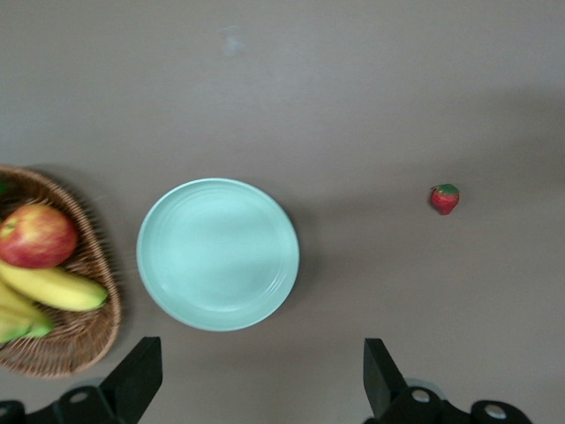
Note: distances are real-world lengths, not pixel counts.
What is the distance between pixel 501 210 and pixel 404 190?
0.130 meters

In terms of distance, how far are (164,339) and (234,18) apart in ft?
1.382

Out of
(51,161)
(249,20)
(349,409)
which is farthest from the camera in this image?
(349,409)

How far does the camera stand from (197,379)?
0.489 metres

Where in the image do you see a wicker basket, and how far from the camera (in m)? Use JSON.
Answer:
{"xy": [63, 344], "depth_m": 0.461}

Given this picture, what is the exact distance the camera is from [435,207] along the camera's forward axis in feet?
1.406

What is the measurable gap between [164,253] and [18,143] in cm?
22.1

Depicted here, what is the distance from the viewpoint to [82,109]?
1.333ft

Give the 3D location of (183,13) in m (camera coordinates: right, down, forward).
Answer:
(-0.115, -0.228, 0.383)

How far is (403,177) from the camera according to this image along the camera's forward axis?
1.395 feet

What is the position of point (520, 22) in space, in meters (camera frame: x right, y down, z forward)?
(0.267, -0.219, 0.386)

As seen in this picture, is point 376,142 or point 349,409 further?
point 349,409

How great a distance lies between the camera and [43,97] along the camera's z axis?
0.403 meters

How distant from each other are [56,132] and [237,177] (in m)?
0.225

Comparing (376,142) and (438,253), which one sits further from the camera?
(438,253)

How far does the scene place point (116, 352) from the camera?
0.479 metres

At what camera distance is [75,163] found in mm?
420

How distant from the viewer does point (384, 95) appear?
0.403 m
